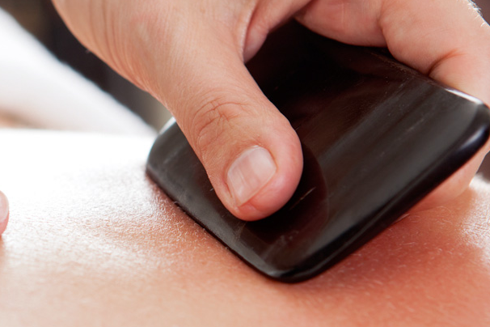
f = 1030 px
1. What is the distance between the camera and the black gua sha tool?
Approximately 26.3 cm.
2. What's the depth of point column 158, row 41 in this frame?
Approximately 32.0 cm.
3. Guess how far point column 230, row 75 is from the lens.
Approximately 30.0 cm.
